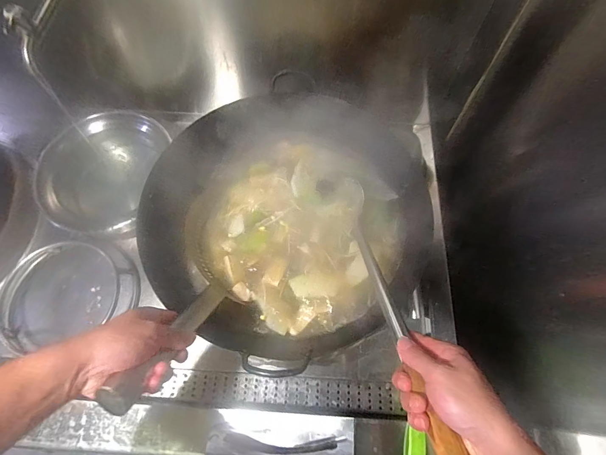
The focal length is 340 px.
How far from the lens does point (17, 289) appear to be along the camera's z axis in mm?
695

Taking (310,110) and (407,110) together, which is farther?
(407,110)

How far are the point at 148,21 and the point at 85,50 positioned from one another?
0.169 meters

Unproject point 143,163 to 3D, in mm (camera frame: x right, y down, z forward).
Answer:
(-356, -143, 753)

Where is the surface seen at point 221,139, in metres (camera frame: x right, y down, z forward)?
(-0.153, -0.166, 0.635)

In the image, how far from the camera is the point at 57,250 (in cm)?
72.6

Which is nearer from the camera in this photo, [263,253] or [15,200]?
[263,253]

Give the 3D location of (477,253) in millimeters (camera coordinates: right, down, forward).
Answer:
(452, 68, 874)

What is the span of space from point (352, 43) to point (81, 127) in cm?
66.0

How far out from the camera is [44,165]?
75.8cm

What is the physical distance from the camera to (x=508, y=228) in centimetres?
81.4

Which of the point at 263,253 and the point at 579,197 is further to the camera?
the point at 579,197

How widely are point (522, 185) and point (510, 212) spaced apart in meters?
0.066

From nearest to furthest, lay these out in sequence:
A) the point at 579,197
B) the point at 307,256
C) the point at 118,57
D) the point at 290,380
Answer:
the point at 307,256, the point at 290,380, the point at 579,197, the point at 118,57

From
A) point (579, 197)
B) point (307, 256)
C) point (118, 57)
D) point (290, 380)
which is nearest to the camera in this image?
point (307, 256)

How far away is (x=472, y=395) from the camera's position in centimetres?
31.5

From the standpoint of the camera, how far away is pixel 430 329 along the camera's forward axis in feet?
2.194

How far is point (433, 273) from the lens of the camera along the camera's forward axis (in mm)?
683

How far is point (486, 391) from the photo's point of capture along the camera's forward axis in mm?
319

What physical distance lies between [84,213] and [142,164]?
0.576 ft

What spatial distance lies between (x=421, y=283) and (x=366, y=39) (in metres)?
0.603

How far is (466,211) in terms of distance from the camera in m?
0.898

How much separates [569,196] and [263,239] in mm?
669
